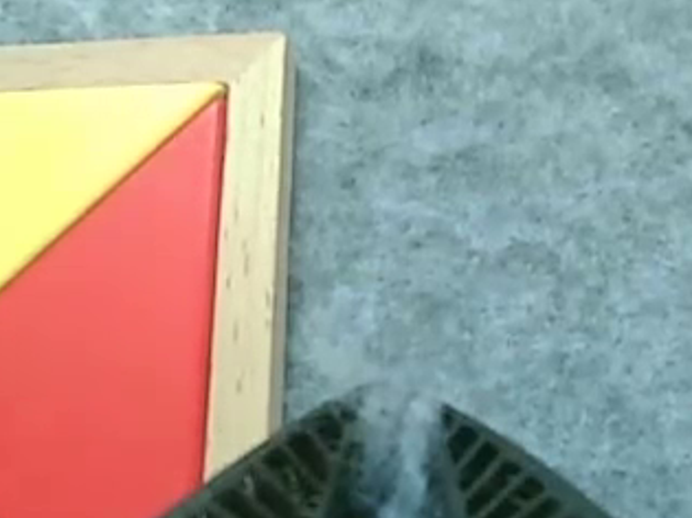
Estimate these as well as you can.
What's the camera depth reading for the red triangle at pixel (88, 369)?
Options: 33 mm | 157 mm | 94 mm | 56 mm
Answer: 157 mm
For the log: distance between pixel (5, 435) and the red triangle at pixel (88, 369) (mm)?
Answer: 15 mm.
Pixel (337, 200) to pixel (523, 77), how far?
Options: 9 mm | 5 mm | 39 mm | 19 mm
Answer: 39 mm
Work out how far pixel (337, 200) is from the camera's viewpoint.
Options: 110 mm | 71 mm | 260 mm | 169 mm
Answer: 169 mm
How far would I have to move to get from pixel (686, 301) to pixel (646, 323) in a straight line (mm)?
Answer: 8 mm.
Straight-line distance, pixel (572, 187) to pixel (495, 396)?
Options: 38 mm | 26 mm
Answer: 38 mm
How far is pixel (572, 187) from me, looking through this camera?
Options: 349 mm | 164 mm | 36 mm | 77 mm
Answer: 164 mm
